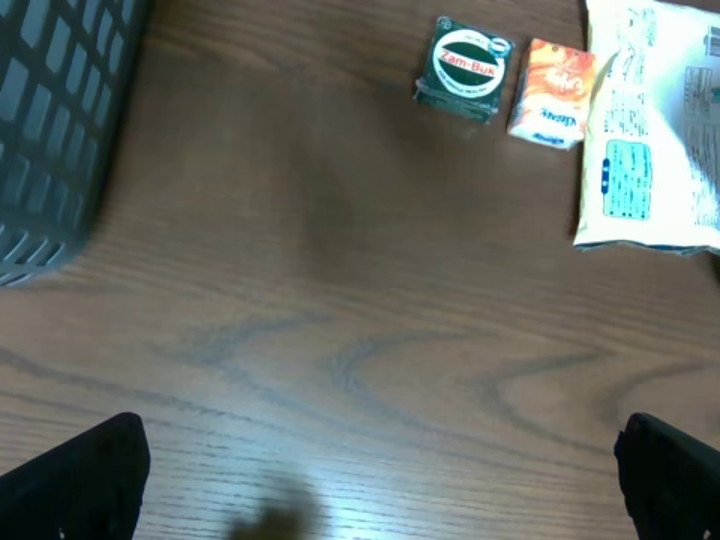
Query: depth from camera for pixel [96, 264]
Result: It's 34 centimeters away.
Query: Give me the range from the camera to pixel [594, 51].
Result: Estimated at 37 centimeters.
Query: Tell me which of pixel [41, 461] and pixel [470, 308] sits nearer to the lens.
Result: Pixel [41, 461].
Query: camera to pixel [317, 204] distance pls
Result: It's roughly 36 centimeters from the lens.
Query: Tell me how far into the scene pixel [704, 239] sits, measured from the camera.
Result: 34 centimeters from the camera.
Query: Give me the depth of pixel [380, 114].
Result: Its depth is about 38 centimeters.
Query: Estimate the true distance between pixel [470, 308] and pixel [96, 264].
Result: Around 27 centimeters.
